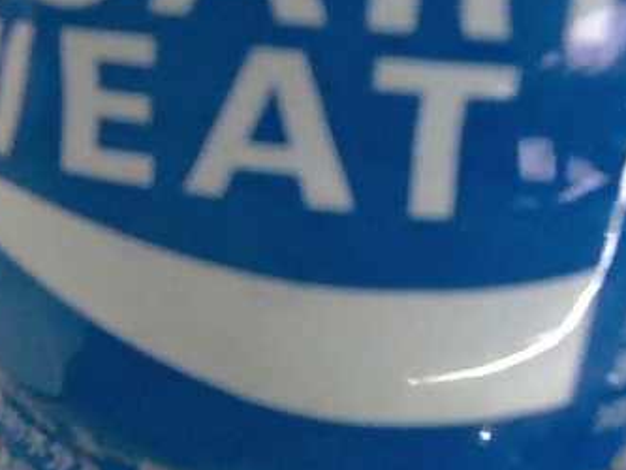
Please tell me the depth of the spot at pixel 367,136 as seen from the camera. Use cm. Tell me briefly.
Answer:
Estimated at 5 cm.
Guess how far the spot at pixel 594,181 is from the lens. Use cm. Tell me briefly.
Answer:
Its depth is about 6 cm.
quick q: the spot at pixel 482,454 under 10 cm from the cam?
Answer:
yep
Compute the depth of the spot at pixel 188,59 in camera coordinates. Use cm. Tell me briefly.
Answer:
Roughly 5 cm from the viewpoint.
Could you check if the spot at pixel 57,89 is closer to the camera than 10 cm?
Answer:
yep
